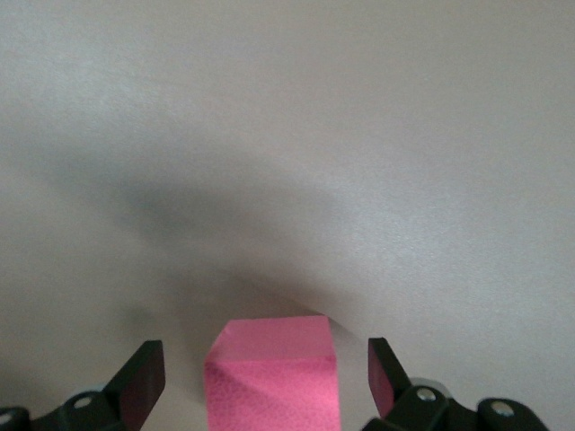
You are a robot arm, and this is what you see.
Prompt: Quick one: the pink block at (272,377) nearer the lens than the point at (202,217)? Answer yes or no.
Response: yes

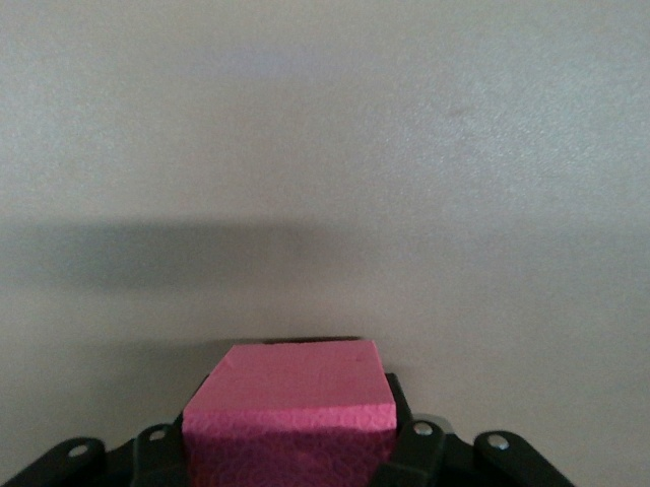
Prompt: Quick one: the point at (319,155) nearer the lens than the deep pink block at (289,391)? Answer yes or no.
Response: no

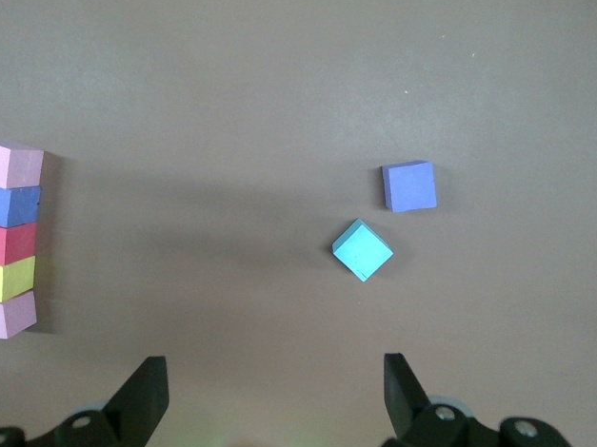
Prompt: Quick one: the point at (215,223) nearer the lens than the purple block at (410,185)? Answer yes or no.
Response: no

